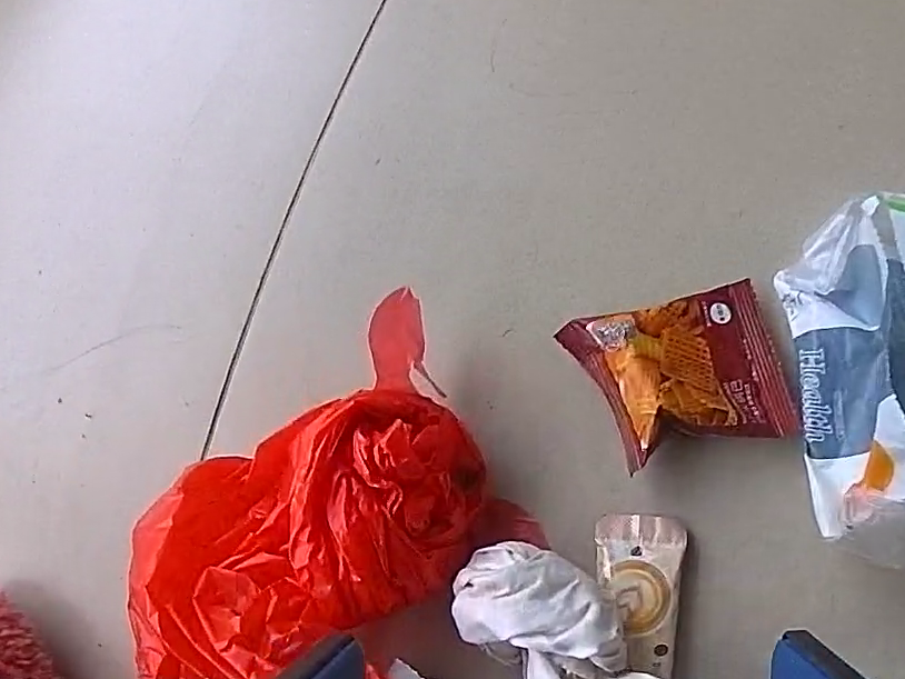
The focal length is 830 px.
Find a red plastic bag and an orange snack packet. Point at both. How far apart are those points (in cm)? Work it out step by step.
Red plastic bag: pixel (312, 531), depth ≈ 22.5 cm
Orange snack packet: pixel (685, 376), depth ≈ 25.6 cm
Gap across the image ≈ 11.7 cm
Depth gap = 25.6 − 22.5 = 3.1 cm
Straight-line distance = √(gap across the image² + depth gap²) = √(11.7² + 3.1²) = 12.1 cm
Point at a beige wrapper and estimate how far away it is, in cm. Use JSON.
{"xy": [643, 598], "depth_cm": 25.6}
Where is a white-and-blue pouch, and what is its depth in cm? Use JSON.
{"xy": [896, 398], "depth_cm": 23.2}
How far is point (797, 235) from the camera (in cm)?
29.1
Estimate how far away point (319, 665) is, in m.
0.12
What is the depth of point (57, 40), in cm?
32.3
